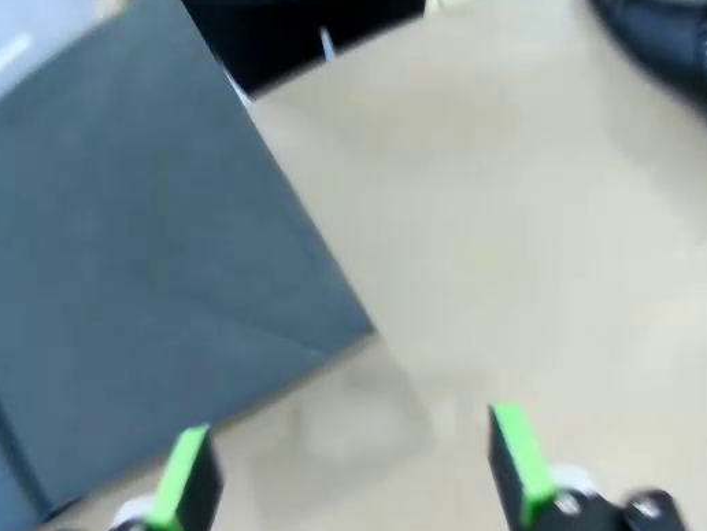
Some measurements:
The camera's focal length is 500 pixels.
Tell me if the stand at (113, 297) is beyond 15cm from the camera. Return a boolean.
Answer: True
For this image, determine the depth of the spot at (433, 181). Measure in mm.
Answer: The spot at (433, 181) sits about 327mm away.
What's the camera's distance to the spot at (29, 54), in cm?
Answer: 181.0cm or so.
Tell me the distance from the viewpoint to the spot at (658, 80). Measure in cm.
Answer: About 32.7cm.
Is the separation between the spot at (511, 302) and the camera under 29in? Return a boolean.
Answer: True
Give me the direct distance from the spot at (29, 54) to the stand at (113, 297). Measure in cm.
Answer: They're about 230.9cm apart.
